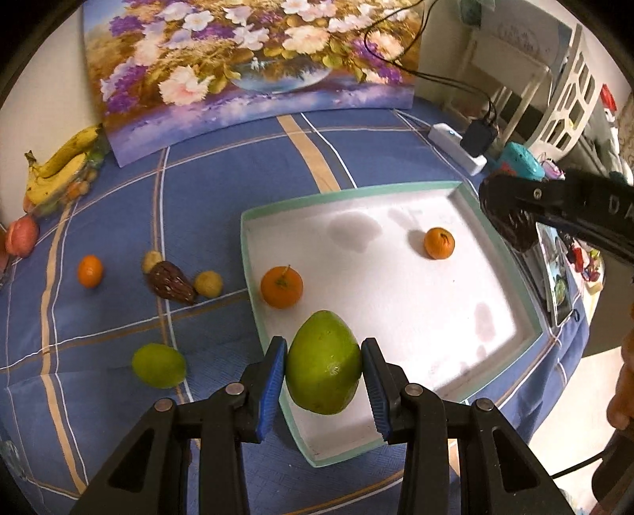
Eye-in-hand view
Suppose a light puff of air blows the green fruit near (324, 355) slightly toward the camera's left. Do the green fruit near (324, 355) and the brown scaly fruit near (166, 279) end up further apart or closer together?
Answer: closer together
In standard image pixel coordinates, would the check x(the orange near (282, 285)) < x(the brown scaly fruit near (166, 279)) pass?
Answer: no
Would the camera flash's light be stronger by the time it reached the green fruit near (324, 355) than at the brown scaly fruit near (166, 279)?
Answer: yes
